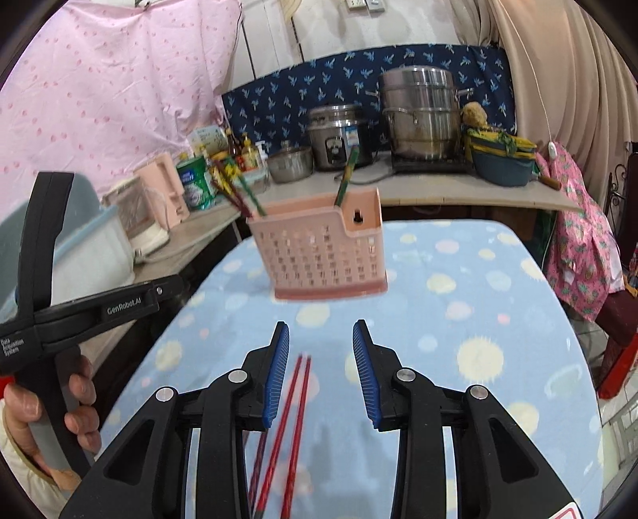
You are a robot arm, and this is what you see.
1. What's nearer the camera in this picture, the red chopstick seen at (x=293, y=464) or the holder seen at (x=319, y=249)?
the red chopstick
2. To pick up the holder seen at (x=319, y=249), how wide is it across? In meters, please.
0.179 meters
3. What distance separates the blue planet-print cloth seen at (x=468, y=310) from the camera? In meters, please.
0.295 meters
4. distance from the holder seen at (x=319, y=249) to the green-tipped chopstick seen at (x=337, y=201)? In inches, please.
2.8 inches
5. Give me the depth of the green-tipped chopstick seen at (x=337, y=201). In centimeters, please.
30.1 centimeters
